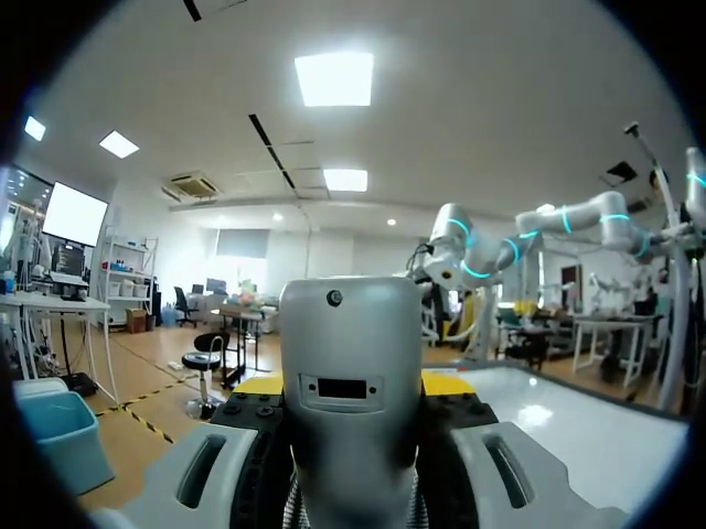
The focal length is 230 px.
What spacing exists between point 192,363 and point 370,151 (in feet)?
8.95

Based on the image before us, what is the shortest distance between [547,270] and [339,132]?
4.91m

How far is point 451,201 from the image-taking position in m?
3.56

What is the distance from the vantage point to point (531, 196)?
2.84 m

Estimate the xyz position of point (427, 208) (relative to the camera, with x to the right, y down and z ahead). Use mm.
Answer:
(1224, -1140, 3934)

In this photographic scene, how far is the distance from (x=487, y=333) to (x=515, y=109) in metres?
2.20

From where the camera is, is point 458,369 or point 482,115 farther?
point 482,115

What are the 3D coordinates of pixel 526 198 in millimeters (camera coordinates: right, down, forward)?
(2745, -1209, 2960)

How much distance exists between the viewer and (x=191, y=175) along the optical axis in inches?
108.27

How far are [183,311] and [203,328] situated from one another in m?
0.60

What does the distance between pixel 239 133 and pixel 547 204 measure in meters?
4.68

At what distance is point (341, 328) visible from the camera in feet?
0.23

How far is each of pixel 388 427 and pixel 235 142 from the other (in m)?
3.01

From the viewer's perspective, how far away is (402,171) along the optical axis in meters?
2.89

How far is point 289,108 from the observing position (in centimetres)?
173.5

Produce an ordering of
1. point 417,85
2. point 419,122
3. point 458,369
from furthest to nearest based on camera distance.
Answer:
1. point 419,122
2. point 417,85
3. point 458,369

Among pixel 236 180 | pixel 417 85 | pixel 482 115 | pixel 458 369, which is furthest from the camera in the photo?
pixel 236 180

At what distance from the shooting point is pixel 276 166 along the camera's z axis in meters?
2.83

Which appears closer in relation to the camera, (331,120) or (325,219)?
(331,120)

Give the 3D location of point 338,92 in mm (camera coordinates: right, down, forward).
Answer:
(-172, -1510, 1516)

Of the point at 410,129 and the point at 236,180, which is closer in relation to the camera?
the point at 410,129

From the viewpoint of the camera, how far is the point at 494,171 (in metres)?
2.47

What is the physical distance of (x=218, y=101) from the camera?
144.9 cm
